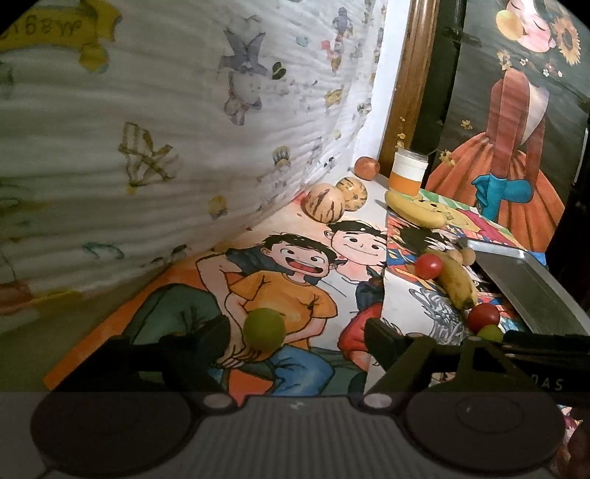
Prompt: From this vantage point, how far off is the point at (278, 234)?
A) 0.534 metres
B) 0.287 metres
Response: B) 0.287 metres

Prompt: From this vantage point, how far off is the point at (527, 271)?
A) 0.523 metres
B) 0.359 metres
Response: B) 0.359 metres

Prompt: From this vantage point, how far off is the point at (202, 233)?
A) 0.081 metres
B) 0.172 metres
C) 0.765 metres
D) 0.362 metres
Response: B) 0.172 metres

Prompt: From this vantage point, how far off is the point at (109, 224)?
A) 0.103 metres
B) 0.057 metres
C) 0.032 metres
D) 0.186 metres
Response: A) 0.103 metres

